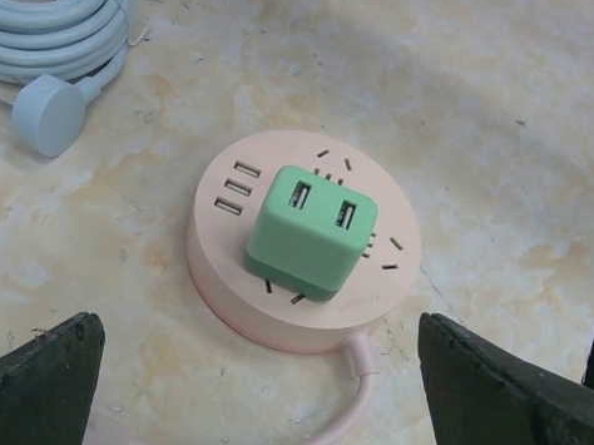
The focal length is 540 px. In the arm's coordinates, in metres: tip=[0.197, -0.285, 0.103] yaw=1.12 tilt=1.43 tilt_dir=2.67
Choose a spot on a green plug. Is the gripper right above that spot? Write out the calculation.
Green plug: pixel (310, 236)
Where the gripper would land: (220, 417)
Gap right in the picture ≈ 0.022 m
Gap up in the picture ≈ 0.045 m
Picture right, in the arm's axes = (cos(yaw), sin(yaw)) = (cos(1.12), sin(1.12)) = (0.436, 0.900)
Picture up, in the arm's axes = (-sin(yaw), cos(yaw)) = (-0.900, 0.436)
Move = gap right * picture right + gap up * picture up = 0.022 * (0.436, 0.900) + 0.045 * (-0.900, 0.436) = (-0.031, 0.039) m
New position = tip + move = (0.197, -0.285) + (-0.031, 0.039) = (0.166, -0.246) m
Length of the move = sqrt((-0.031)^2 + 0.039^2) = 0.050 m
Lined up (within 0.02 m)? 0.050 >= 0.02, so no
